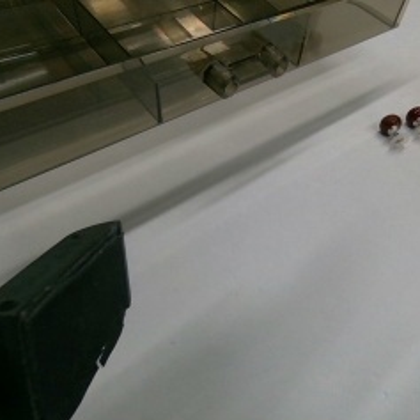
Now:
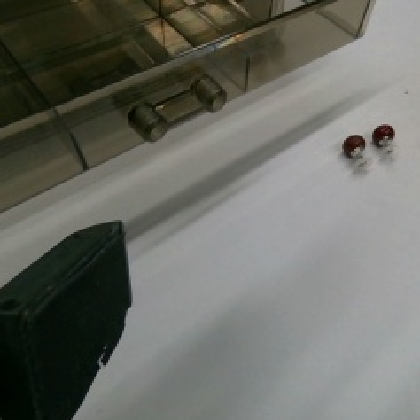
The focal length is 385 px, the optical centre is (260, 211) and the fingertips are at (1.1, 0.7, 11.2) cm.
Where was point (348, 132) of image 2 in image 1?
[385, 112]
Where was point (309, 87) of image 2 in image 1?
[343, 75]
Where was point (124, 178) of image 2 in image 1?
[178, 146]
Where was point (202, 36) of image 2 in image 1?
[256, 15]
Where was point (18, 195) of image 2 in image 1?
[99, 143]
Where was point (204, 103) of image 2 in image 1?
[269, 68]
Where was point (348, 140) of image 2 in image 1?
[385, 119]
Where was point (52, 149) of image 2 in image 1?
[128, 109]
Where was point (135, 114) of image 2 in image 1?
[211, 71]
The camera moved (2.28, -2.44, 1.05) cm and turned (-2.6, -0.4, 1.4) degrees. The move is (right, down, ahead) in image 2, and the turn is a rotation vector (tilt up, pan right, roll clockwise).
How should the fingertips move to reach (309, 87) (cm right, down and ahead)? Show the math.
In image 1: (343, 75)
Lens distortion: small
Without the rotation = (343, 75) rotated by (2.6, 0.4, -1.4) degrees = (344, 53)
Shift in x = 344 - 309 = 35 px
Pixels from centre = 344 - 260 = 84 px
Depth = (focal length × move right - pixels from centre × move ahead) / shift = (385 × 2.28 - 84 × 1.05) / 35 = (877.8 - 88.2) / 35 = 789.6 / 35 = 22.6 cm
Right of the camera = (x - centre x) × depth / focal length = (309 - 260) × 22.6 / 385 = 2.9 cm
Down from the camera = (y - centre y) × depth / focal length = (87 - 211) × 22.6 / 385 = -7.3 cm
From the fingertips = (right, down, depth) - fingertips = (2.9, -7.3, 22.6) - (1.1, 0.7, 11.2) = (1.8, -8.0, 11.4) cm
Would the fingertips close on that exact spot? no
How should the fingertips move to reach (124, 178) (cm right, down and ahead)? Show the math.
In image 1: (178, 146)
Lens distortion: small
Without the rotation = (178, 146) rotated by (2.6, 0.4, -1.4) degrees = (178, 130)
Shift in x = 178 - 124 = 54 px
Pixels from centre = 178 - 260 = -82 px
Depth = (focal length × move right - pixels from centre × move ahead) / shift = (385 × 2.28 - (-82) × 1.05) / 54 = (877.8 - (-86.1)) / 54 = 963.9 / 54 = 17.8 cm
Right of the camera = (x - centre x) × depth / focal length = (124 - 260) × 17.8 / 385 = -6.3 cm
Down from the camera = (y - centre y) × depth / focal length = (178 - 211) × 17.8 / 385 = -1.5 cm
From the fingertips = (right, down, depth) - fingertips = (-6.3, -1.5, 17.8) - (1.1, 0.7, 11.2) = (-7.4, -2.2, 6.6) cm
Would the fingertips close on that exact spot? no
